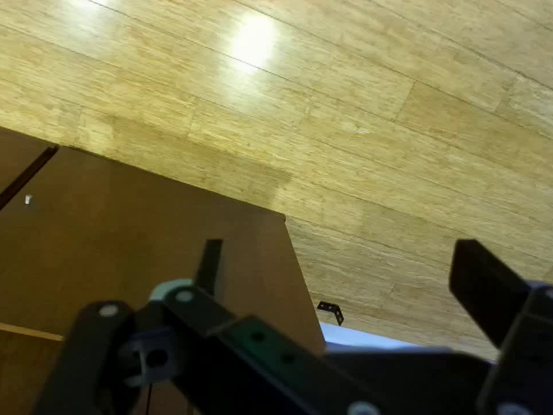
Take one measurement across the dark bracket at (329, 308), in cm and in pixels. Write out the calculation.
Real span ≈ 12.4 cm
Edge pixels: (320, 301), (343, 319)
Span in pixels = √((343 − 320)² + (319 − 301)²) = 29 px
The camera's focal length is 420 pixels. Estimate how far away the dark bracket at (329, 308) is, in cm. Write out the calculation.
Depth = focal length × real span / span in pixels = 420 × 12.4 / 29 = 179.6 cm
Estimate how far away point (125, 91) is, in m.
1.229
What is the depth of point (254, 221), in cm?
133.5
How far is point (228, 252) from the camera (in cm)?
109.0
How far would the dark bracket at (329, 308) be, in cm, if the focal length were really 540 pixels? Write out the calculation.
Depth = focal length × real span / span in pixels = 540 × 12.4 / 29 = 230.9 cm
